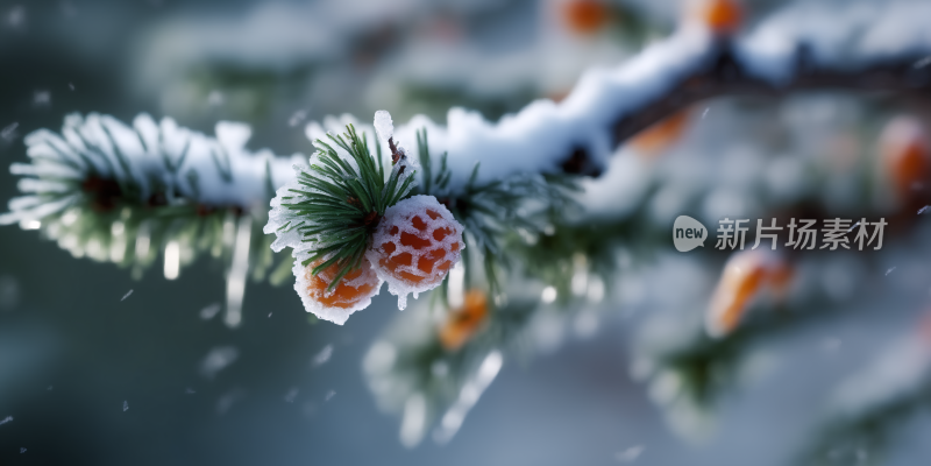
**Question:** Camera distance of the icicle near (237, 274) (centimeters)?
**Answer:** Around 18.1 cm.

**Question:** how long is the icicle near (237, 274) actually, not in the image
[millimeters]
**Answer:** That's around 30 mm.

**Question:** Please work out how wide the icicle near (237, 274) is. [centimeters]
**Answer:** Close to 0.4 cm.

